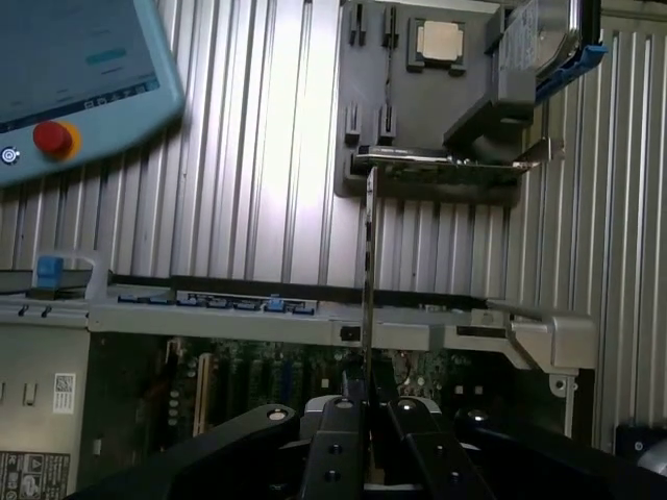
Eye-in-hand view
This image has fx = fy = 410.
Looking at this photo, would you say the spot at pixel [641, 251] is nearer to the camera than the spot at pixel [49, 29]?
a) No
b) Yes
a

What distance is the spot at pixel [505, 213] from the camera at?
a) 181.7 cm
b) 22.8 cm
c) 90.9 cm
d) 45.5 cm
d

How far away from the viewer does the spot at pixel [321, 213] sit?
a) 44.1 cm
b) 30.7 cm
a

Report the depth value at the spot at pixel [144, 116].
a) 100.8 cm
b) 39.6 cm
c) 160.8 cm
d) 63.2 cm
b

